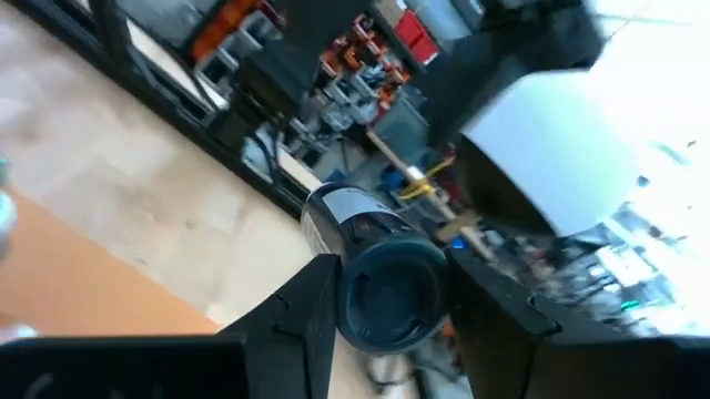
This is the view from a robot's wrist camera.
**Quick sanity check: the grey bottle at (372,266) more than 6 cm out from the camera?**
Yes

**Quick sanity check: the spot at (332,134) more than 500 cm out from the camera?**
No

**Quick sanity check: the spot at (685,157) more than 900 cm out from the camera?**
No

**Quick sanity check: the spot at (615,275) more than 200 cm out from the camera?**
Yes

**Quick sanity check: the spot at (371,274) more than 4.9 cm out from the camera?**
Yes

**Quick sanity check: the spot at (496,280) more than 12 cm out from the camera?**
No

**Is the spot at (361,202) set back farther from the camera than the spot at (192,286)?**
No

